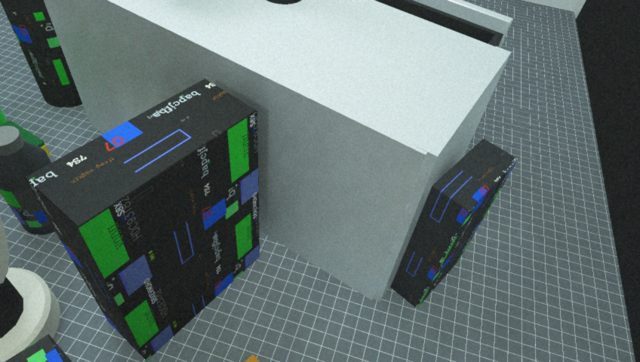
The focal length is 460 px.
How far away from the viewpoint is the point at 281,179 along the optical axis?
1.535ft

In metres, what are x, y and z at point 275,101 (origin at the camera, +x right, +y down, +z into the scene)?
(-0.039, -0.070, 0.400)

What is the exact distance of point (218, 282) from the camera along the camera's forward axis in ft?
1.58

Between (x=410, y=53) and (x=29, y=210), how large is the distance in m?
0.44

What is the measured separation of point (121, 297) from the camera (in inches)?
14.04

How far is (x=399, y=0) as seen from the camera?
58.5cm

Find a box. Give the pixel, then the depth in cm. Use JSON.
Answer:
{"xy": [450, 219], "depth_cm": 39.8}

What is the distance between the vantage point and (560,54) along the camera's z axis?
91.2cm

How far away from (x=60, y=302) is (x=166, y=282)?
0.16 metres

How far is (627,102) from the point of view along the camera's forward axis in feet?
6.54

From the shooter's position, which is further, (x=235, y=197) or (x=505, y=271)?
(x=505, y=271)

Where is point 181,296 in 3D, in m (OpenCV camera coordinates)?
(-0.132, 0.110, 0.434)

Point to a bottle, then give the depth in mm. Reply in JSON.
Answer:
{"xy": [13, 183], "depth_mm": 465}

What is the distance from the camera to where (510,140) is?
720 millimetres

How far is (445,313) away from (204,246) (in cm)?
27.7

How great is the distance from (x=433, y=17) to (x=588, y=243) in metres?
0.35

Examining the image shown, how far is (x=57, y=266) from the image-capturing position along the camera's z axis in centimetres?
50.6

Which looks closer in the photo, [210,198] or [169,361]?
[210,198]

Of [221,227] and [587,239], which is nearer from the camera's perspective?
[221,227]
